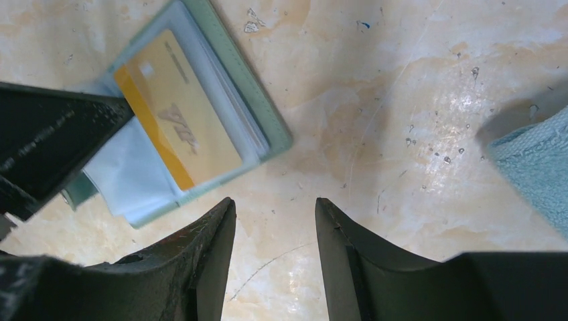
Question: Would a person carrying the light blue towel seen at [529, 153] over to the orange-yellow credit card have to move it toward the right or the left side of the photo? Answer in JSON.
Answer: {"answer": "left"}

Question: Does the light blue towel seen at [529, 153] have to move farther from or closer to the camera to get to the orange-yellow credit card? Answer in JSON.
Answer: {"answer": "farther"}

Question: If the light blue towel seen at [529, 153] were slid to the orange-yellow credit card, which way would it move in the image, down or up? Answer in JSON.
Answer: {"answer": "up"}

